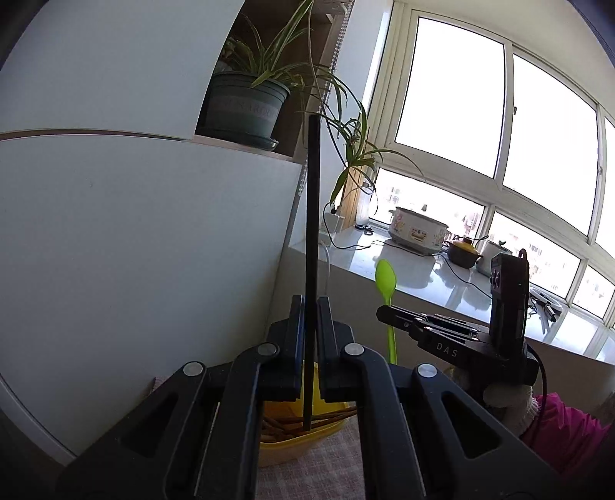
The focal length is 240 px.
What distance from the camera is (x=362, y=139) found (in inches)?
12.26

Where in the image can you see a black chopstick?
(312, 215)

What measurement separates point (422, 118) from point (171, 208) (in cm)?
125.1

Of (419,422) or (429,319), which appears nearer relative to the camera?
(419,422)

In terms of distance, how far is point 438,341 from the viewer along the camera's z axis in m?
0.156

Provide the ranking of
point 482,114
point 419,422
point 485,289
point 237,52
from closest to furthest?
point 419,422
point 237,52
point 485,289
point 482,114

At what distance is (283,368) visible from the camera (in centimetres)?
7.1

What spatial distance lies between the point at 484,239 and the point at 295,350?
3.823 ft

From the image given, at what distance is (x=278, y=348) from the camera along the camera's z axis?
7.8 cm

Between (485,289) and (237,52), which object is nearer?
(237,52)

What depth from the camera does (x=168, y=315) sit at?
0.294 metres

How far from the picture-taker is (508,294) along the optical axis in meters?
0.136

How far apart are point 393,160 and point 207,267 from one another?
1074 millimetres

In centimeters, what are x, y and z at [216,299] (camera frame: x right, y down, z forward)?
(-16.7, 10.2, 39.6)

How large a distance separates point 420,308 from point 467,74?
1321 mm

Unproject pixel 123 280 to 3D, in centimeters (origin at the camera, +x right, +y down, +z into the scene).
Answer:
(-21.2, 4.2, 20.7)

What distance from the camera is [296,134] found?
0.490m

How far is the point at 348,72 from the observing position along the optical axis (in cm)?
51.6
